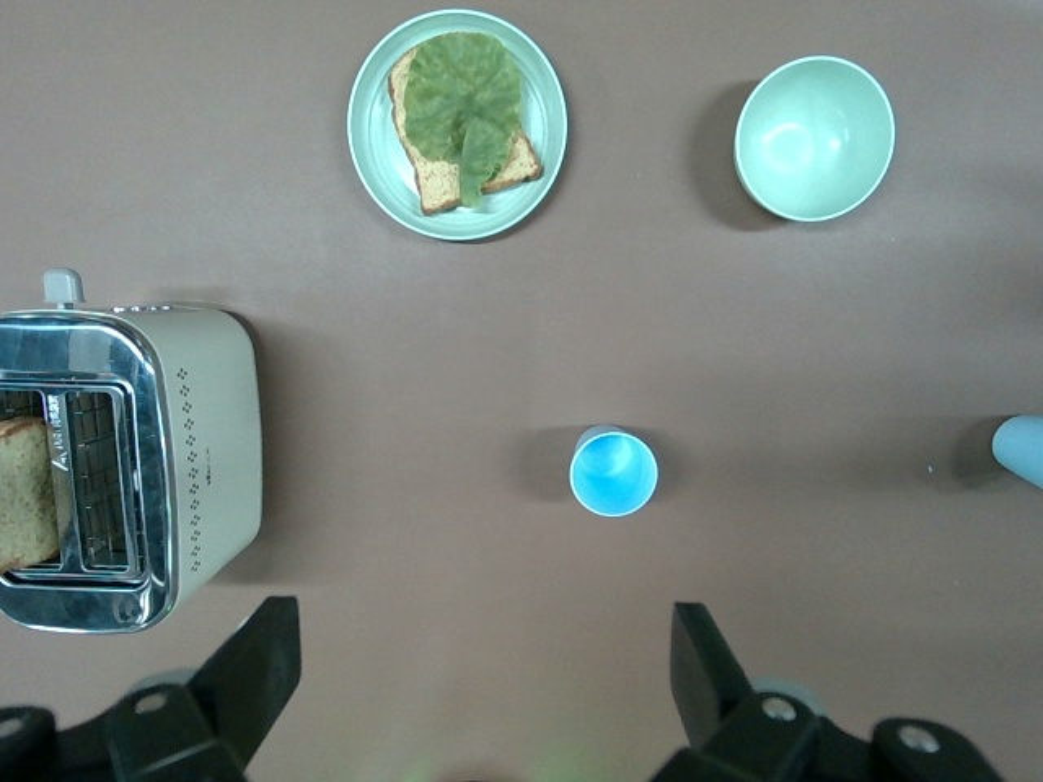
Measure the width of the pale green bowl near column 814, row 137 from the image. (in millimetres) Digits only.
134
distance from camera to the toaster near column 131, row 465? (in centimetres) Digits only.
46.4
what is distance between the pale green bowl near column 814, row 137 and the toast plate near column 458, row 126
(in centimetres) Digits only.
32.3
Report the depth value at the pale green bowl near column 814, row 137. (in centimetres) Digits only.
57.2
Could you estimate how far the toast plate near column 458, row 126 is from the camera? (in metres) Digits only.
0.560
